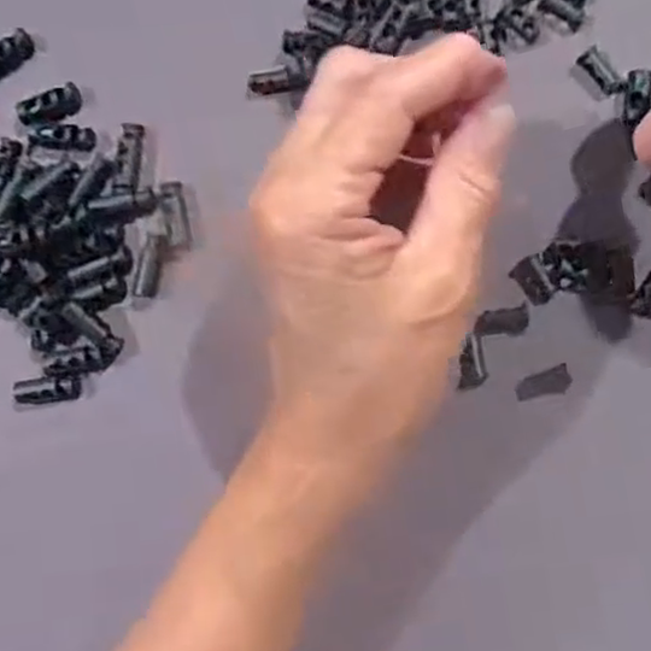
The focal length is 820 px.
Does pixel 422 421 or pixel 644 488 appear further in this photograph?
pixel 644 488

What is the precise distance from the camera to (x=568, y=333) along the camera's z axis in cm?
29.0

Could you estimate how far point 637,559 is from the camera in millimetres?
281

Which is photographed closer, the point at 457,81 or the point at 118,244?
the point at 457,81

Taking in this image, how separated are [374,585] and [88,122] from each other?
1.452ft

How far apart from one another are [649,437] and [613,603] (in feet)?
0.20

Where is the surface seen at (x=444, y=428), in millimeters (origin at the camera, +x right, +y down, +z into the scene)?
(43, 37, 294)

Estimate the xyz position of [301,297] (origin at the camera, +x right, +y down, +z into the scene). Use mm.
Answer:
(-6, -8, 223)

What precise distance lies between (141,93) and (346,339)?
46.8 centimetres

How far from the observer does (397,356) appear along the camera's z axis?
0.734 feet

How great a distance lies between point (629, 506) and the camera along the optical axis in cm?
28.3

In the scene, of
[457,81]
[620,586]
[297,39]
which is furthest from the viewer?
[297,39]

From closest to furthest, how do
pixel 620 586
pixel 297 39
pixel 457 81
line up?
pixel 457 81
pixel 620 586
pixel 297 39

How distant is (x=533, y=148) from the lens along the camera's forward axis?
0.982 feet

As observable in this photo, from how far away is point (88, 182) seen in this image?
0.32 meters

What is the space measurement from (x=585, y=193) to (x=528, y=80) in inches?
1.81

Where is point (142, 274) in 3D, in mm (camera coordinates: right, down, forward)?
(-70, -19, 322)

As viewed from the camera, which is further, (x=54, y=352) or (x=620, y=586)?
(x=54, y=352)

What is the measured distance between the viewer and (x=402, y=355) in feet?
0.73

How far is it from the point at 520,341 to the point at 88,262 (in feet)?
0.54

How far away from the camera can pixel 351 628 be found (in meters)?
0.29

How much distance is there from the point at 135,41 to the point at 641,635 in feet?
1.77

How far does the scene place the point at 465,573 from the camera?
28.9 centimetres
